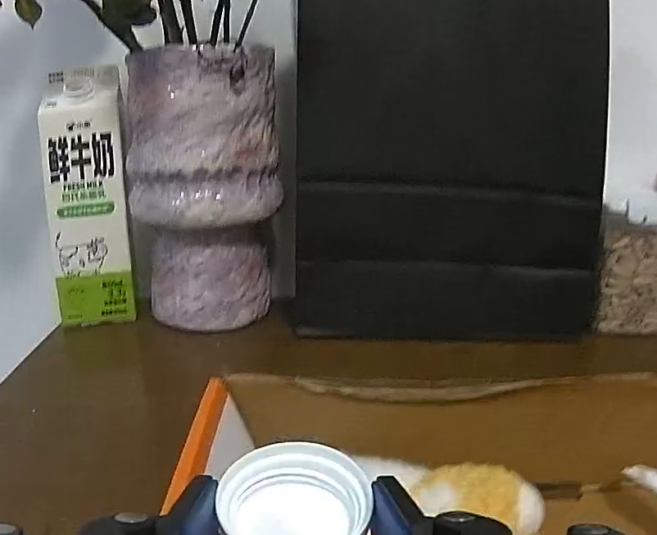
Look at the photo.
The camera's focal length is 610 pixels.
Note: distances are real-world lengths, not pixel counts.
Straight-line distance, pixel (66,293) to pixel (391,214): 30 cm.
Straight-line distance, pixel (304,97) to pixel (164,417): 26 cm.
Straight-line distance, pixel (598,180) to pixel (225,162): 30 cm.
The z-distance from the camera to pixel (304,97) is 47 cm.
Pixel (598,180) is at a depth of 47 cm.
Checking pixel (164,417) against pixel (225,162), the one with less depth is pixel (164,417).
